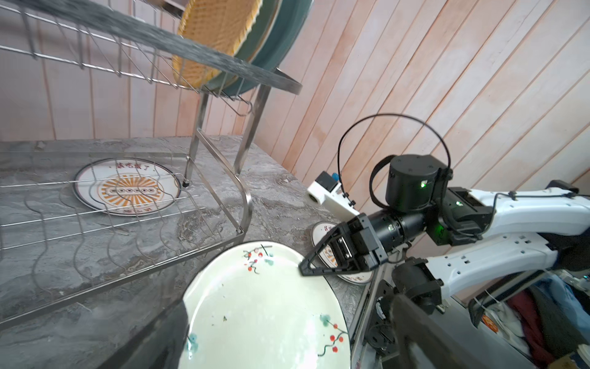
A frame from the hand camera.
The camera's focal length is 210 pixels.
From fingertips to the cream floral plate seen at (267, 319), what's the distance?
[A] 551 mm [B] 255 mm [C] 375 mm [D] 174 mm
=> D
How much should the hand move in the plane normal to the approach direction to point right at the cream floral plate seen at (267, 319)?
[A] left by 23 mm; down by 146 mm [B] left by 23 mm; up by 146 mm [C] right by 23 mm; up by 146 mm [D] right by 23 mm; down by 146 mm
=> A
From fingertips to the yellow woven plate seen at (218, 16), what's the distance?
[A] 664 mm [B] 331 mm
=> B
